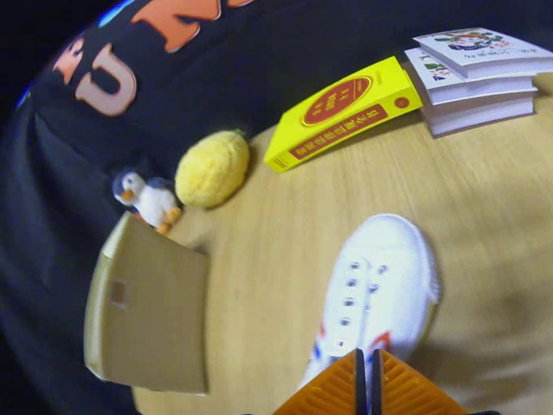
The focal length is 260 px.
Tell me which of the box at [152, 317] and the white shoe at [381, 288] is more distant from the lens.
box
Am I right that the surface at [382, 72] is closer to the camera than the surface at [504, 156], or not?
no
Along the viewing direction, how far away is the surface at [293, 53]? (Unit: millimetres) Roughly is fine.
523
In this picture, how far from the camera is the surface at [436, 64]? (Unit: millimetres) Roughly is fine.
271
